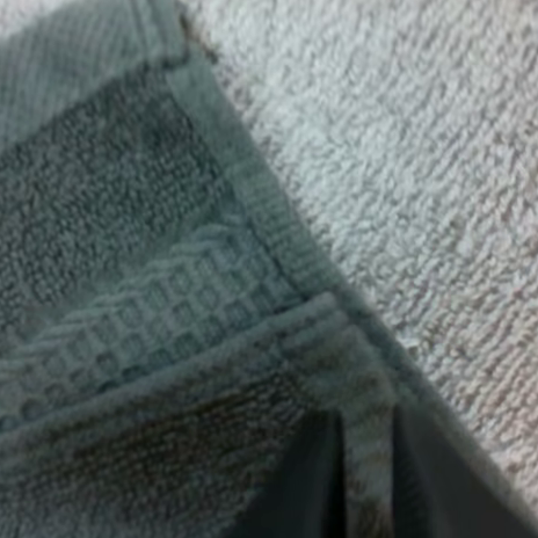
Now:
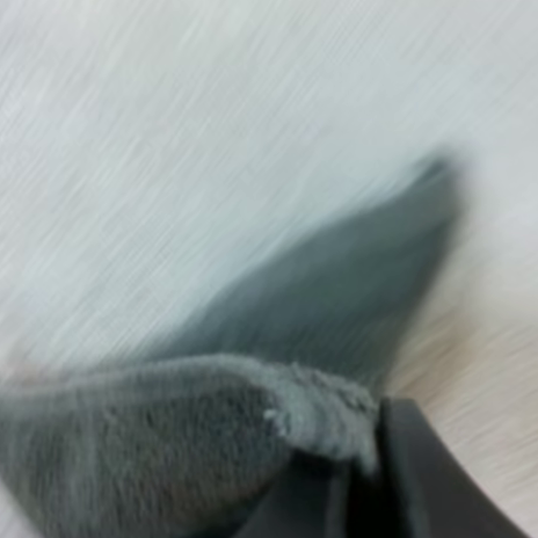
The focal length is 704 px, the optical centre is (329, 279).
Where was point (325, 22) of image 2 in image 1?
out of view
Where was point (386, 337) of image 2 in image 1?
out of view
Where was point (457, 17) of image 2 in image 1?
out of view
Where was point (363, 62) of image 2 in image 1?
out of view
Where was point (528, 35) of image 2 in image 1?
out of view
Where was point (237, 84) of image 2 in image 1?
out of view
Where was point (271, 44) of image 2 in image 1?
out of view
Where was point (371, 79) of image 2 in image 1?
out of view
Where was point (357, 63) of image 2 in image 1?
out of view
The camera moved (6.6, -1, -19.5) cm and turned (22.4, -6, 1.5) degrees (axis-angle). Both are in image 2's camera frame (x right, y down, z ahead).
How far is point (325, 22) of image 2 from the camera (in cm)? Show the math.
Match in image 1: out of view, so can't triangulate
Depth by eye ~ 34.3 cm
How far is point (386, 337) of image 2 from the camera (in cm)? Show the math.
Match in image 1: out of view, so can't triangulate
Depth by eye ~ 31.3 cm
